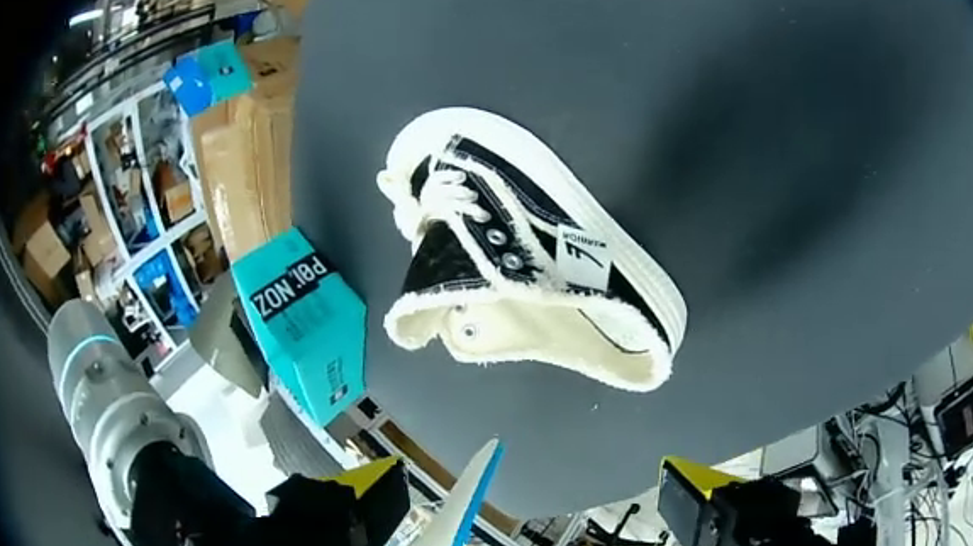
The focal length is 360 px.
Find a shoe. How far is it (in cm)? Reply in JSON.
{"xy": [526, 270], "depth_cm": 18.1}
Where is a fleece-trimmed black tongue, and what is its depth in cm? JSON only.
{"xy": [443, 267], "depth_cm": 18.1}
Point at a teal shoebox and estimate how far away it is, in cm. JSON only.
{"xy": [307, 317], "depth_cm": 44.8}
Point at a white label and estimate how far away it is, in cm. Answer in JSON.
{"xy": [582, 250], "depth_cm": 19.8}
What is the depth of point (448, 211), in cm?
18.8
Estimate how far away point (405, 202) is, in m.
0.21
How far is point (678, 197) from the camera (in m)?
0.20
